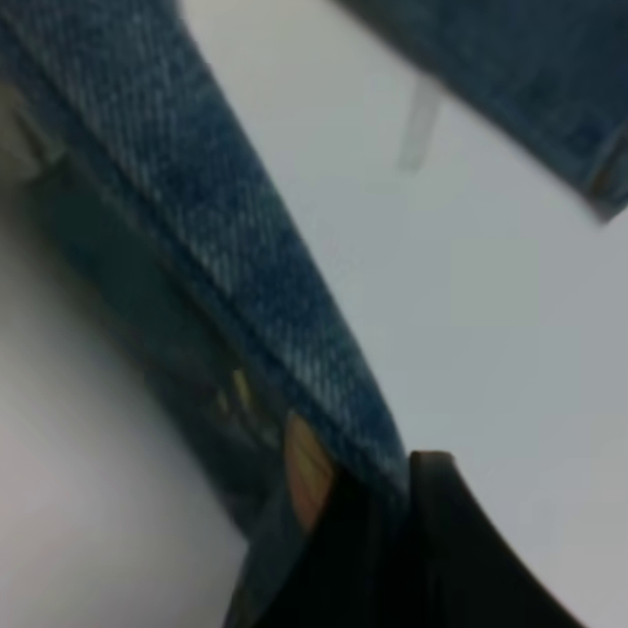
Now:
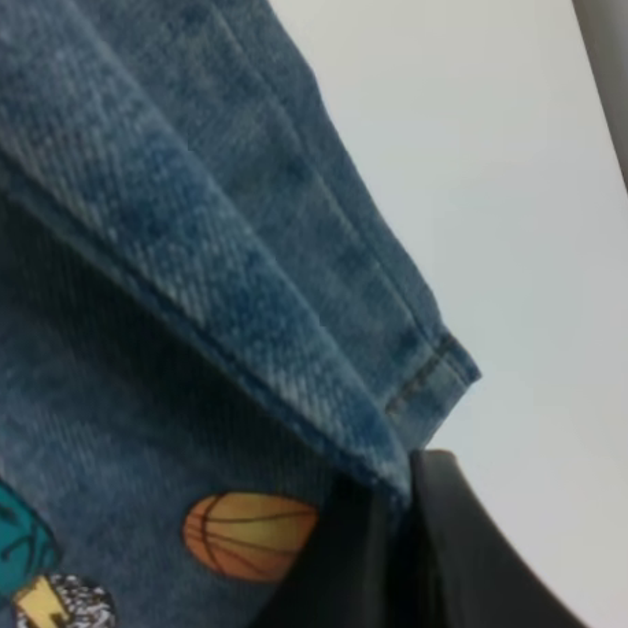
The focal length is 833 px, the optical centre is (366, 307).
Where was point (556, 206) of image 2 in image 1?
out of view
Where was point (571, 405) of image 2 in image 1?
out of view
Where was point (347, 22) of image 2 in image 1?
out of view
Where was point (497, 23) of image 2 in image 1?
out of view
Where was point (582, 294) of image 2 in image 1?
out of view
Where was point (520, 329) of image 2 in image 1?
out of view
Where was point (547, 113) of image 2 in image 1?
out of view
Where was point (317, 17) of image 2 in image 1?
out of view
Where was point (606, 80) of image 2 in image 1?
out of view
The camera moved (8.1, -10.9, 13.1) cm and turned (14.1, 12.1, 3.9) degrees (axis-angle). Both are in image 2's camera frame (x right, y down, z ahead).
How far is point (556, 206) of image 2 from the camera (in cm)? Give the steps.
In image 1: out of view, so can't triangulate
Depth ≈ 28.6 cm
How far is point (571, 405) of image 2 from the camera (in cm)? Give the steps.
In image 1: out of view, so can't triangulate
Depth ≈ 29.4 cm
